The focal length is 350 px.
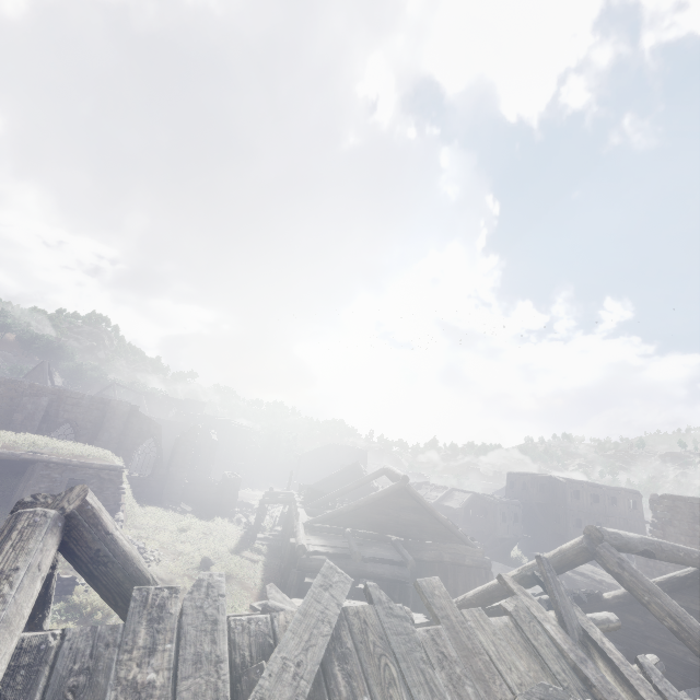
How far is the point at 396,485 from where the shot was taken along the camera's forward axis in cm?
1681

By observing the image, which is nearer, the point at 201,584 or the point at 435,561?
the point at 201,584

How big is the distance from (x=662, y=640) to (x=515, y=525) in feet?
88.5

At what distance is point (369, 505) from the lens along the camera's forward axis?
1661cm

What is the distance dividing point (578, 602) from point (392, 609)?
983 cm

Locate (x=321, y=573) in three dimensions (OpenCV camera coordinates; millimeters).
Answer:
(-321, 2480, 3881)

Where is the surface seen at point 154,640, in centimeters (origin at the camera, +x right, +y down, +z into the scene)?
(-152, 226, 273)

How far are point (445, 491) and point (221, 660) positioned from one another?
118 feet

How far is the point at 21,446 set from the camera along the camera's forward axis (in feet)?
55.5

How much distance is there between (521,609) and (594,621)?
147 cm

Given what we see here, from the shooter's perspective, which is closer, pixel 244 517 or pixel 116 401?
pixel 116 401

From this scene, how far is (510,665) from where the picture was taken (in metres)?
3.79

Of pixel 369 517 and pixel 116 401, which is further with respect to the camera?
pixel 116 401

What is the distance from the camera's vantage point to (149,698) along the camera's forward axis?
2.41m

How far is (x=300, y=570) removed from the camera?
13.4 meters

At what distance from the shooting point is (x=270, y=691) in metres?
2.63

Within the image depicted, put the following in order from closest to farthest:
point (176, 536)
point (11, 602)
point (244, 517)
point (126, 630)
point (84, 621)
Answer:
point (11, 602)
point (126, 630)
point (84, 621)
point (176, 536)
point (244, 517)

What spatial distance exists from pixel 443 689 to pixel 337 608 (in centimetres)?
117

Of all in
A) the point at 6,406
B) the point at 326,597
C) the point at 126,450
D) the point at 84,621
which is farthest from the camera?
the point at 126,450

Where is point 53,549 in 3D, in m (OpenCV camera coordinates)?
(-2.43, 1.64, 2.87)

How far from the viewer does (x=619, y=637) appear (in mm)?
9961

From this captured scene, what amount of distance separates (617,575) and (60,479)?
2175 centimetres

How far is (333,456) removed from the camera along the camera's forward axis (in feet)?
210
